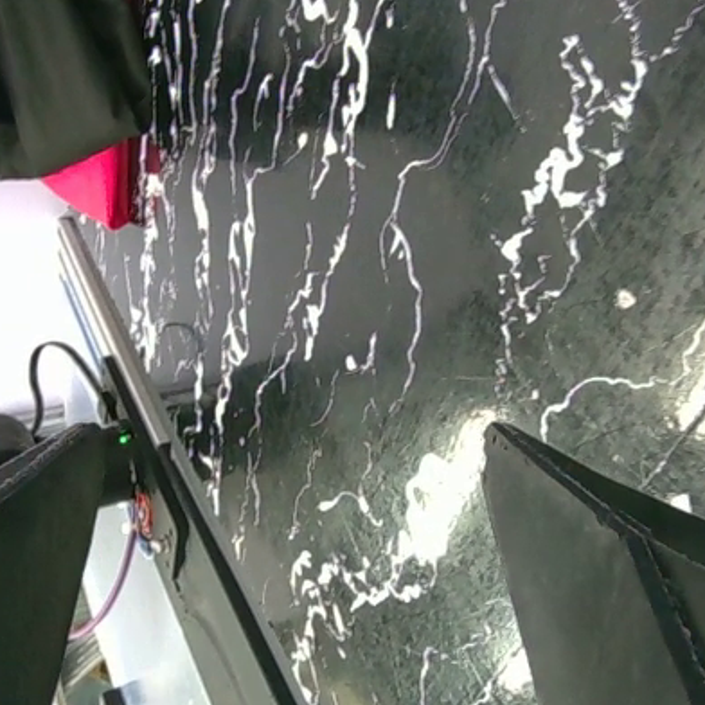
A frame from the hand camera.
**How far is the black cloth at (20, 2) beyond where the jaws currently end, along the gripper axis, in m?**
The black cloth at (20, 2): 0.336 metres.

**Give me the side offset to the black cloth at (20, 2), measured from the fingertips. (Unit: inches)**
Something like 6.3 inches left.

